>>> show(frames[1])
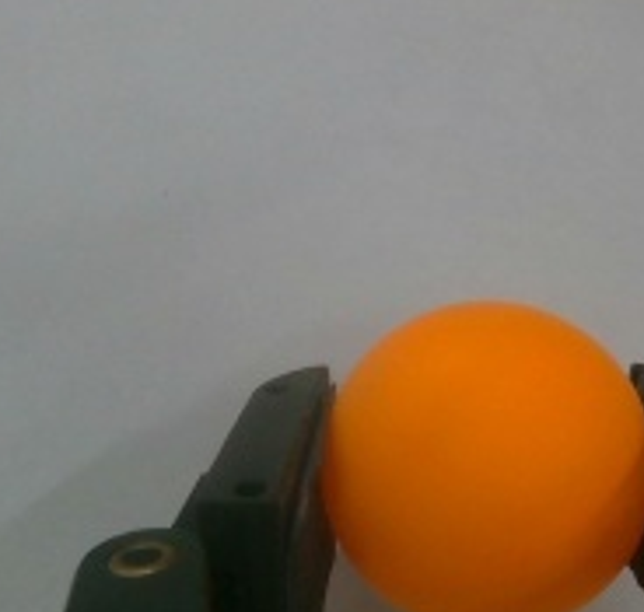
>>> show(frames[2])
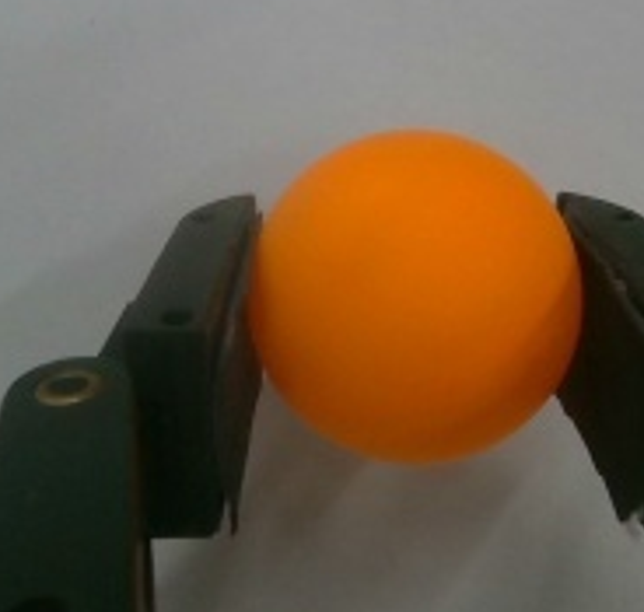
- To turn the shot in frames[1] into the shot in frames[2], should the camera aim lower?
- Yes
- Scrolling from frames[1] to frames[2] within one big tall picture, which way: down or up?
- Down
